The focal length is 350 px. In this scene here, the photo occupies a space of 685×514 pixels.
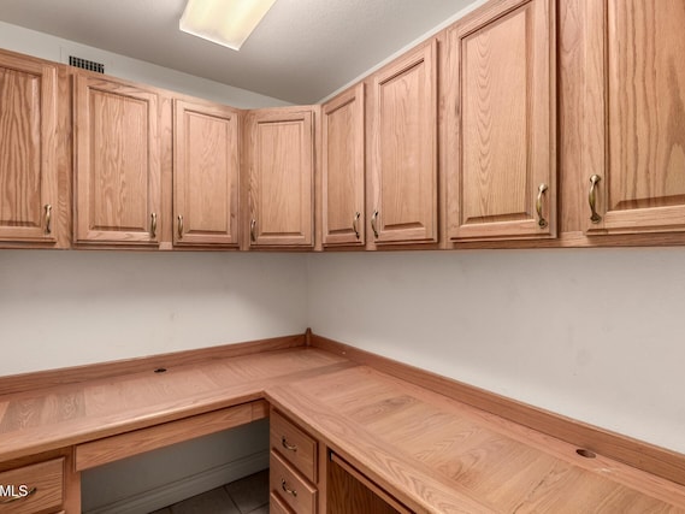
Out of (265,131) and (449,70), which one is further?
(265,131)

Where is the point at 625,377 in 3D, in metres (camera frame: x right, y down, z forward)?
(0.89, 0.38, 1.13)

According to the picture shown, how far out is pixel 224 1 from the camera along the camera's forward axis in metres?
1.30

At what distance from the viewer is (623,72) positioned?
856 mm

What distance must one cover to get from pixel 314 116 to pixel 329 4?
523 mm

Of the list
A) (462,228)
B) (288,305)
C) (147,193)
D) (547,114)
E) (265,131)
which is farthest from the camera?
(288,305)

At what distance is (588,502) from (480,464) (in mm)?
269

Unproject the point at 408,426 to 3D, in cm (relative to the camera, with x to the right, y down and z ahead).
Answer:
(25, 65, 133)

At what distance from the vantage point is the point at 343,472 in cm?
136

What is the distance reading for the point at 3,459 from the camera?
43.1 inches

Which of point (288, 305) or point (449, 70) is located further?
point (288, 305)

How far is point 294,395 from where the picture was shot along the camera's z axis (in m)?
1.61

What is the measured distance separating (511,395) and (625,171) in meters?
0.94

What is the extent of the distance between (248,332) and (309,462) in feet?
3.54

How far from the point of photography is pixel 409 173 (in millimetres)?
1379

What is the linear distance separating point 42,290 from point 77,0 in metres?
1.31

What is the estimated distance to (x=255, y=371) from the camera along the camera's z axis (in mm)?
1941

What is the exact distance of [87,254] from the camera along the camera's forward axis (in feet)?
5.74

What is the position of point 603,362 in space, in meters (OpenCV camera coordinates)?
(0.86, 0.35, 1.18)

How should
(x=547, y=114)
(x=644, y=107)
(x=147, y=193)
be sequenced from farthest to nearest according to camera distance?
(x=147, y=193) > (x=547, y=114) > (x=644, y=107)

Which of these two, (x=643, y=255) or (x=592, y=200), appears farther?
(x=643, y=255)

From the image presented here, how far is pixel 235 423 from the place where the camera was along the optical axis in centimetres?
159

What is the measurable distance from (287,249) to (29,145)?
3.86ft
